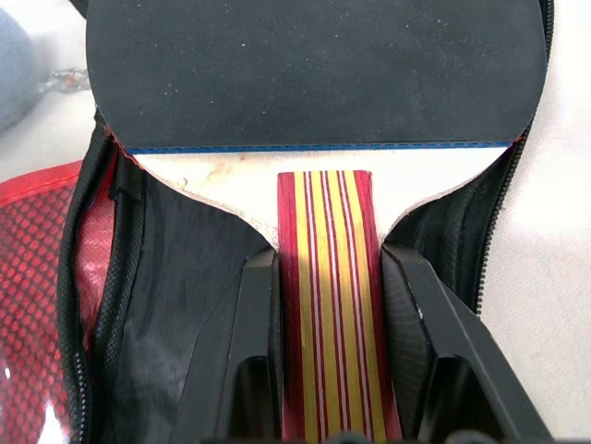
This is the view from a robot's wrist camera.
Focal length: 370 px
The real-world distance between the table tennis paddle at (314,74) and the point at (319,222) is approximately 0.048 meters.
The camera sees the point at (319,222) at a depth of 0.089 meters.
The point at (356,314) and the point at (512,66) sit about 0.093 meters from each other.
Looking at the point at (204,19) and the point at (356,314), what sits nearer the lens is the point at (356,314).
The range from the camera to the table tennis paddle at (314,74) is 0.108 meters.
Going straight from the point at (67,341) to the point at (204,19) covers 0.110 meters.
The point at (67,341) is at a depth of 0.115 meters.
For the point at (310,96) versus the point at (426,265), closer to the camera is the point at (426,265).
